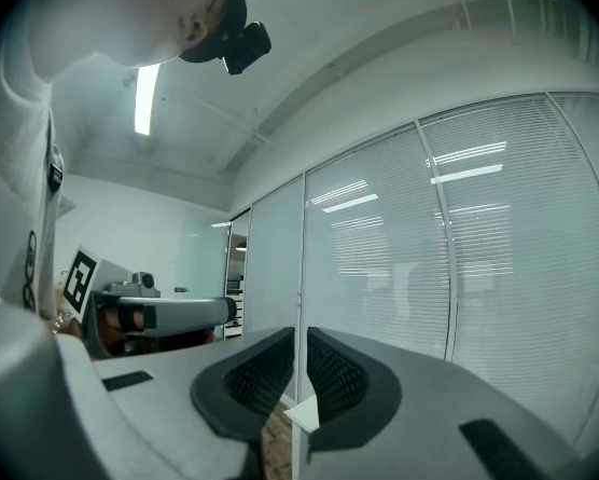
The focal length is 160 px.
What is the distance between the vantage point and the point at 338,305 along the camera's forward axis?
3.423ft

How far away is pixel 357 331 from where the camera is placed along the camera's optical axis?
0.91 metres

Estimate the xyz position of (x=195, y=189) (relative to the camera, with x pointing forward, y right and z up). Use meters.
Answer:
(2.754, -1.955, 0.974)

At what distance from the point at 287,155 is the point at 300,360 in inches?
84.79

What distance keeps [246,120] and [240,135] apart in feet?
1.07

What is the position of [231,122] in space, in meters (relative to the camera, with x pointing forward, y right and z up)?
(2.195, -1.081, 1.859)

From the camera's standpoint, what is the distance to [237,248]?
9.858 ft

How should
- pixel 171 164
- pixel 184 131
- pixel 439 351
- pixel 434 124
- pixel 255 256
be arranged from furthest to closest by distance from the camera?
1. pixel 171 164
2. pixel 184 131
3. pixel 255 256
4. pixel 434 124
5. pixel 439 351

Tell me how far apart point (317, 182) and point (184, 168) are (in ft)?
9.10

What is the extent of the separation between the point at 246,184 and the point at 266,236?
132.5 cm

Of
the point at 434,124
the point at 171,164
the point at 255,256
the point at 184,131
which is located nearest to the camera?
the point at 434,124

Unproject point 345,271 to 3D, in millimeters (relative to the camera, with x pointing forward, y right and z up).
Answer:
(1064, 311, -211)

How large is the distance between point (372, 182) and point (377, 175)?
65 millimetres

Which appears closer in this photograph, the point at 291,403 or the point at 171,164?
the point at 291,403

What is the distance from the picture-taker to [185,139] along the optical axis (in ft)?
7.75

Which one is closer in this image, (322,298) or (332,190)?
(322,298)

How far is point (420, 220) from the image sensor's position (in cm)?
77.3

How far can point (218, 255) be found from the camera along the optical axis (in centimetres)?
280.9

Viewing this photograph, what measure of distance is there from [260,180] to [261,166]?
0.856 ft

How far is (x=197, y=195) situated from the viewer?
2.77 m

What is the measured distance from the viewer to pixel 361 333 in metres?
0.88

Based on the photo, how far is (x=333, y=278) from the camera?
111.6cm
